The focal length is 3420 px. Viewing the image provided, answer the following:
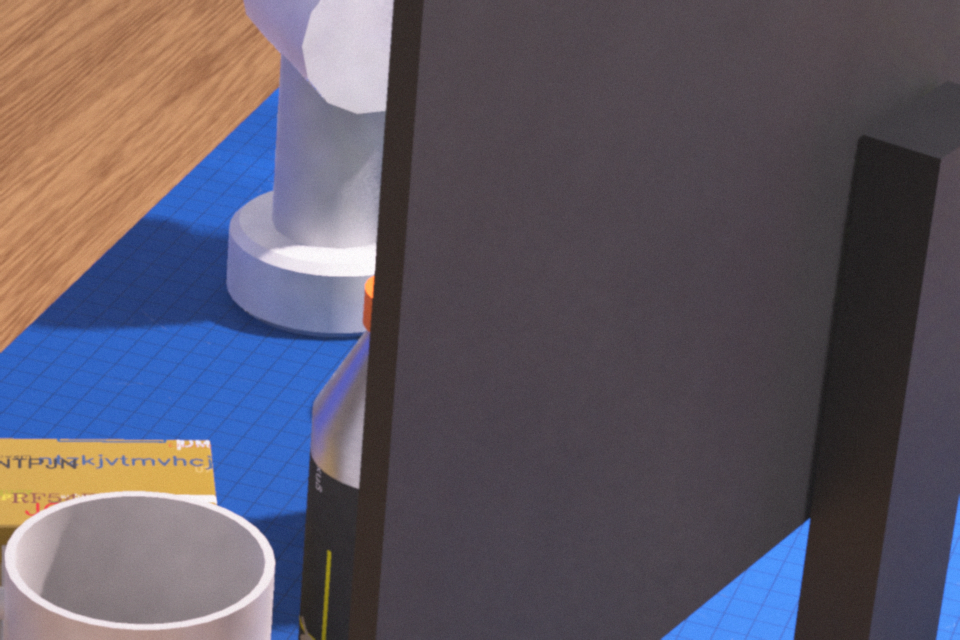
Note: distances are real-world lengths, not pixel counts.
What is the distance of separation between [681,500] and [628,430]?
0.052 metres

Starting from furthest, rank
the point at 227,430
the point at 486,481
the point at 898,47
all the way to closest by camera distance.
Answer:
the point at 227,430 → the point at 898,47 → the point at 486,481

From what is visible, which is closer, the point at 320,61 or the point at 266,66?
the point at 320,61

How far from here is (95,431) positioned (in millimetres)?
1373

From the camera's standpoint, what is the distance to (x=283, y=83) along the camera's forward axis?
1.444m

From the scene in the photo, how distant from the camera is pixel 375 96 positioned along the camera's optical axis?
4.662 ft

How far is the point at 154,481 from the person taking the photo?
3.890ft

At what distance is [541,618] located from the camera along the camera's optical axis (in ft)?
2.972

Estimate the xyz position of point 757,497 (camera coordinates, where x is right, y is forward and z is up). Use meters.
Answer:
(0.082, 1.007, -0.052)

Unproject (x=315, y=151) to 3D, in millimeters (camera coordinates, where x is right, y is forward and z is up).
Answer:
(-69, 1442, 71)

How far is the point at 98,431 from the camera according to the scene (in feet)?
4.505

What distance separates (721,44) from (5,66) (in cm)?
247.7

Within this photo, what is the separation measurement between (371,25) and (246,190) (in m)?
0.205

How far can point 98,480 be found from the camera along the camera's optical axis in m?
1.183

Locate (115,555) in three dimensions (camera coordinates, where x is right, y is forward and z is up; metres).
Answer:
(-0.122, 1.144, -0.079)

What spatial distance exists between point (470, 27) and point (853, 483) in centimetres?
30.2

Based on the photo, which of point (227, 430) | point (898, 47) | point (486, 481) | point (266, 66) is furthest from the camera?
point (266, 66)

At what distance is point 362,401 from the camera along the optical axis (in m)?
1.154

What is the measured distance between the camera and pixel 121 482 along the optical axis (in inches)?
46.59

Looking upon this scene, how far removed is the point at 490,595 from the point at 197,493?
321 millimetres

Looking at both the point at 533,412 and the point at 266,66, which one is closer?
the point at 533,412

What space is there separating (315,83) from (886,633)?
44.2cm

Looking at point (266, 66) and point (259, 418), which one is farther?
point (266, 66)
